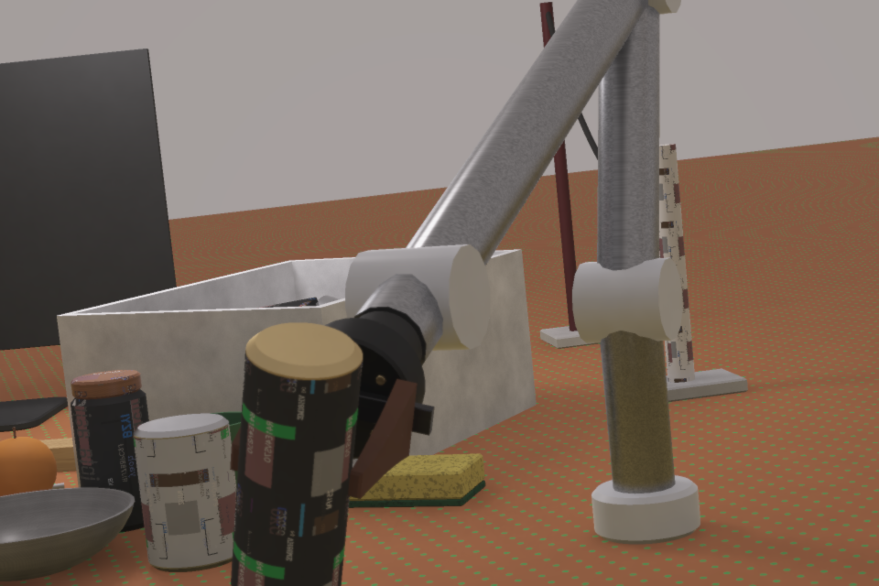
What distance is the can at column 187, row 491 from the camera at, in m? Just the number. 1.27
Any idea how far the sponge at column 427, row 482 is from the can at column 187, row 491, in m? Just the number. 0.23
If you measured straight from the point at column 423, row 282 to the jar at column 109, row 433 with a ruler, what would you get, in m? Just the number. 0.55
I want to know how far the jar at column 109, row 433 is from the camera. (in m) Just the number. 1.41
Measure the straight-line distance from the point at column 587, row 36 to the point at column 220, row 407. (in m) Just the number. 0.54
